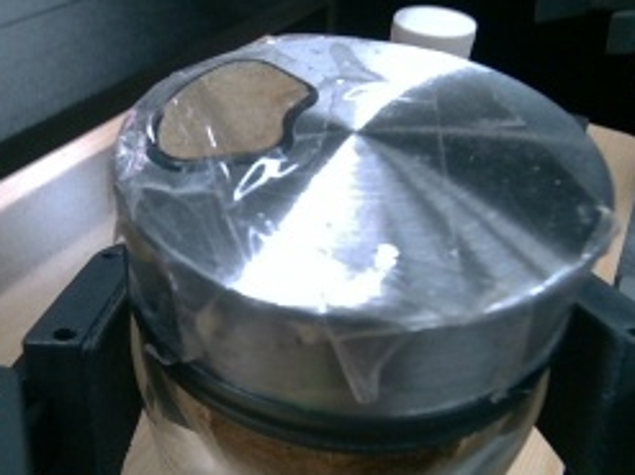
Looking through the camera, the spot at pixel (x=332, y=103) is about 7.9 cm away.
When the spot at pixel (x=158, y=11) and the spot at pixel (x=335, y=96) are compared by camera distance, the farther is the spot at pixel (x=158, y=11).
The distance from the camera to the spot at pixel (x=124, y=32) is 29.8 cm.
